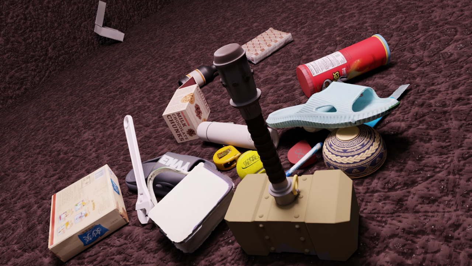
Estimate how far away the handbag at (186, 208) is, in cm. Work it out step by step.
Edges: (164, 235), (225, 174)
Physical size across the line of sight ≈ 16.6 cm
Size in pixels = sqrt((225 - 164)^2 + (235 - 174)^2) = 86 px
Focal length ≈ 340 px
Depth = focal length * physical size / size in pixels = 340 * 16.6 / 86 = 65.6 cm
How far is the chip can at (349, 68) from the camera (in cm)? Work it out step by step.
Edges: (299, 83), (388, 45)
Physical size across the line of sight ≈ 24.3 cm
Size in pixels = sqrt((388 - 299)^2 + (83 - 45)^2) = 97 px
Depth = focal length * physical size / size in pixels = 340 * 24.3 / 97 = 85.2 cm
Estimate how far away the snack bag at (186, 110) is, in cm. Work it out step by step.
Edges: (173, 94), (198, 138)
Physical size across the line of sight ≈ 14.6 cm
Size in pixels = sqrt((198 - 173)^2 + (138 - 94)^2) = 51 px
Depth = focal length * physical size / size in pixels = 340 * 14.6 / 51 = 97.3 cm
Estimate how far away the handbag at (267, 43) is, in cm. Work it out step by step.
Edges: (247, 59), (290, 33)
Physical size across the line of sight ≈ 18.2 cm
Size in pixels = sqrt((290 - 247)^2 + (59 - 33)^2) = 50 px
Depth = focal length * physical size / size in pixels = 340 * 18.2 / 50 = 123.8 cm
